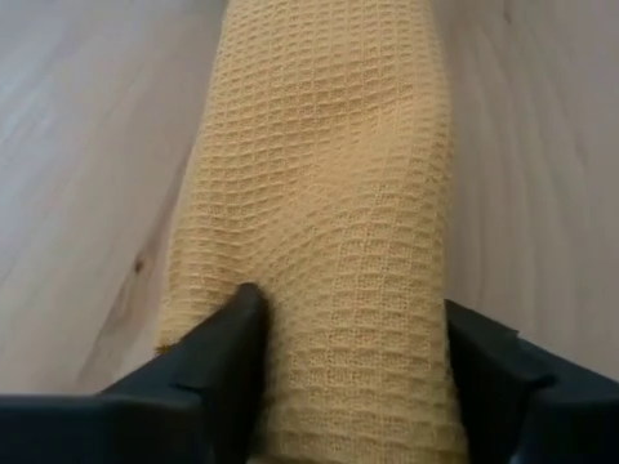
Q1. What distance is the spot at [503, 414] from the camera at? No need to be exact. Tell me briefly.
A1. Somewhere near 6 cm.

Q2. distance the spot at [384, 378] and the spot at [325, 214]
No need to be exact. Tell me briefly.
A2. That's roughly 4 cm.

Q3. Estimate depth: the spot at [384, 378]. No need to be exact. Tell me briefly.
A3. Approximately 8 cm.

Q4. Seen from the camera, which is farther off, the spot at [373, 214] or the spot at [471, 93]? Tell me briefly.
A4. The spot at [471, 93], it's more distant.

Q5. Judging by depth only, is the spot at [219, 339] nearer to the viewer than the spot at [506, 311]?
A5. yes

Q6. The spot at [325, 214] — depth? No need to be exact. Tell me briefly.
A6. 10 cm from the camera.

